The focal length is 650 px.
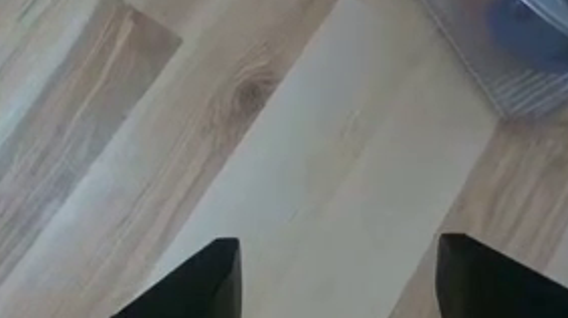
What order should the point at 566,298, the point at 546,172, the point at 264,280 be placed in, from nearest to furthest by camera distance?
the point at 566,298
the point at 264,280
the point at 546,172

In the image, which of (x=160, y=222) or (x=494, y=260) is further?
(x=160, y=222)

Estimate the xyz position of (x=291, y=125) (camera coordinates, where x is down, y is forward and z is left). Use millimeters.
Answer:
(-14, 271, -3)

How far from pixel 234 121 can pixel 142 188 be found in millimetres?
46

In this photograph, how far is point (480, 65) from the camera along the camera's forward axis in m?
0.286

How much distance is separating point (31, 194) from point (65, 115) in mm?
34

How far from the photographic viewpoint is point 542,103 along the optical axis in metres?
0.285

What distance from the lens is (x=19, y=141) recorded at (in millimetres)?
258

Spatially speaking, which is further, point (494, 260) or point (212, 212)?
point (212, 212)

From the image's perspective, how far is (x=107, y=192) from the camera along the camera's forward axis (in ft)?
0.843

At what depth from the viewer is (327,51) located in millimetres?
280

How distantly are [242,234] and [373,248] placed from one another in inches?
2.08

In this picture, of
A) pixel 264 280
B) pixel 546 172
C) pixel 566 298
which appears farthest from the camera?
pixel 546 172

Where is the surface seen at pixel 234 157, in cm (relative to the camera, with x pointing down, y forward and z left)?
(0.0, 26.6, 2.0)

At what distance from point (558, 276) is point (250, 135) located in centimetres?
13.9

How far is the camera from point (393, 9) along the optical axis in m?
0.289

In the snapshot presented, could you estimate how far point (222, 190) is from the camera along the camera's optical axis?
262mm

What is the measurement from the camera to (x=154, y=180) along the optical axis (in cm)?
26.0

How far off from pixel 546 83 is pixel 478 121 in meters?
0.037

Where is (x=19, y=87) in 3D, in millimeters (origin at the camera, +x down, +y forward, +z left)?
(-29, 263, 107)

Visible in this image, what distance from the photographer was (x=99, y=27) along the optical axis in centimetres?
27.2

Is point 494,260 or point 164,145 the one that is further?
point 164,145

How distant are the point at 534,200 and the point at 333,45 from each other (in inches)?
4.23
